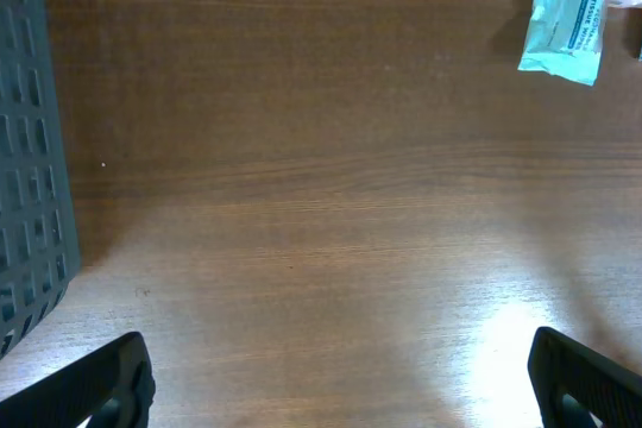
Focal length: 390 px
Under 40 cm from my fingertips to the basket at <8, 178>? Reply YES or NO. YES
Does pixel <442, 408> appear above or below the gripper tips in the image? below
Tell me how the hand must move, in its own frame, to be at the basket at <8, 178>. left by 23.4 cm, down by 2.3 cm, forward by 18.0 cm
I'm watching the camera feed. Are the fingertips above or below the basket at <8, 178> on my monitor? below
